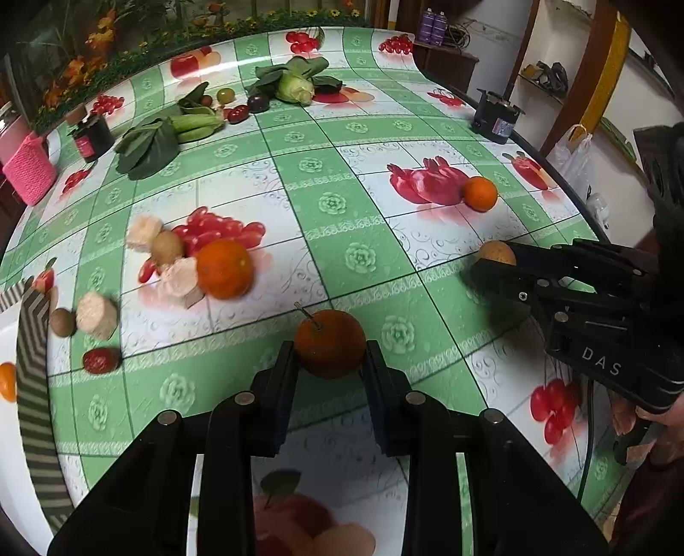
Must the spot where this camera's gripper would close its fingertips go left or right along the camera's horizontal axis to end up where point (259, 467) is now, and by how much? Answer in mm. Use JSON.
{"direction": "left", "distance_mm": 33}

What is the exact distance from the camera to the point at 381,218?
0.179 metres

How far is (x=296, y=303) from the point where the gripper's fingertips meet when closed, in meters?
0.031

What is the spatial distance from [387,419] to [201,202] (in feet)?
0.620

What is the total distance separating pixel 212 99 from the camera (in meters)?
0.267

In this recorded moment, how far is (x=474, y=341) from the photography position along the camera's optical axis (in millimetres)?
137

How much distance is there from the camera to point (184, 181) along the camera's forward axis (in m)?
0.193

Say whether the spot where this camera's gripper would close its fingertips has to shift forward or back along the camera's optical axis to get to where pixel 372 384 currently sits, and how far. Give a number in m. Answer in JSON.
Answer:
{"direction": "back", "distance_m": 0.041}

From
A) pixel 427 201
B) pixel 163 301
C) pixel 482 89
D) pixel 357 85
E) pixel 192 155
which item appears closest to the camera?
pixel 163 301

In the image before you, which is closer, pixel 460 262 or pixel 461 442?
pixel 461 442

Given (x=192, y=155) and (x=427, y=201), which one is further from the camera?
(x=192, y=155)

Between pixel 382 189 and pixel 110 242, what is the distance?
0.750 feet

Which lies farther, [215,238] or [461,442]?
[215,238]

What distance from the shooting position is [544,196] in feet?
0.726

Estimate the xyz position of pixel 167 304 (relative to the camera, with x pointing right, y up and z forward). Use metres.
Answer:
(-0.099, -0.014, 0.139)

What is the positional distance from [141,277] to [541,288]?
234 mm

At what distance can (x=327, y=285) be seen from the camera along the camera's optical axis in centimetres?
15.1

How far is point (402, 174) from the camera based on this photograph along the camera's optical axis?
20.7 cm

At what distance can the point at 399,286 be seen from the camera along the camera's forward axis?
153mm

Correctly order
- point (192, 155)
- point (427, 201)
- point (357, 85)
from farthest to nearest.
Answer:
point (357, 85) > point (192, 155) > point (427, 201)

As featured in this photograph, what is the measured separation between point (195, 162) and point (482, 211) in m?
0.260

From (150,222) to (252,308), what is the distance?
91 mm

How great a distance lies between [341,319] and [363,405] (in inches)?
1.88

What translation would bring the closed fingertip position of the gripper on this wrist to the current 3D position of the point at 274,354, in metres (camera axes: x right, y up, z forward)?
(-0.028, -0.003, 0.000)

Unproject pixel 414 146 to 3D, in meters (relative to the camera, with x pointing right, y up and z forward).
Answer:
(0.086, 0.137, 0.233)

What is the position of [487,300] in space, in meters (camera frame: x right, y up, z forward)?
(0.104, -0.013, 0.151)

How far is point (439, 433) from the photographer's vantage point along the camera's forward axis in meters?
0.060
